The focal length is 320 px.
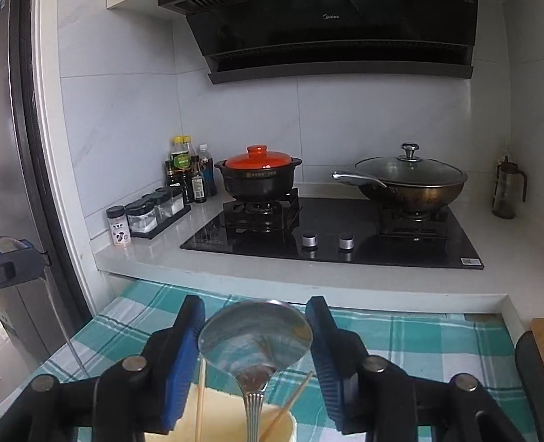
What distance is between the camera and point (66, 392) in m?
0.061

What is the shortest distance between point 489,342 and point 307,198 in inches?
30.15

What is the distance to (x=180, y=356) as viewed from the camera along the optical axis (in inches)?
3.22

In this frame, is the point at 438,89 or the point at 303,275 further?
the point at 438,89

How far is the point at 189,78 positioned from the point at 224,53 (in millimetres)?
271

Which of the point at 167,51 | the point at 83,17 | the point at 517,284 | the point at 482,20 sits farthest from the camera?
the point at 167,51

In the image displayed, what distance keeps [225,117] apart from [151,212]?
0.483 m

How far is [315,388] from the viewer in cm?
44.2

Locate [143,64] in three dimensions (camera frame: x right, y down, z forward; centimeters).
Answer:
(-44.0, -54.5, 93.4)

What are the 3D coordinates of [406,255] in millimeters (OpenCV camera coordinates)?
(311, 79, 681)

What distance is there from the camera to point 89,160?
76.3 centimetres

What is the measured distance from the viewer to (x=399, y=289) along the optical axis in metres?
0.573

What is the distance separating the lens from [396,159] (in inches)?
31.37

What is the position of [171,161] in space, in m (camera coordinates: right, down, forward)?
(-0.362, -0.217, 1.096)

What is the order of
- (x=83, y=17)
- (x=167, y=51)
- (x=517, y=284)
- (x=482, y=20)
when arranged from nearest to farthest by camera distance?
(x=517, y=284) → (x=83, y=17) → (x=482, y=20) → (x=167, y=51)

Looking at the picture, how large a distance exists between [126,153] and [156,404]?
98.6 centimetres

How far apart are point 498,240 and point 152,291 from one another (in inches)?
35.87

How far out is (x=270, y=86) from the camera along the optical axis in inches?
41.84

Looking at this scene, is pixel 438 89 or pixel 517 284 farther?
pixel 438 89

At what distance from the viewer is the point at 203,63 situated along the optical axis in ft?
3.583

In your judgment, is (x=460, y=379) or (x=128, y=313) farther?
(x=128, y=313)

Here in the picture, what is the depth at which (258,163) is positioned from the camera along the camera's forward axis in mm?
838

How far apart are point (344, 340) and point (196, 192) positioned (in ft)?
3.640
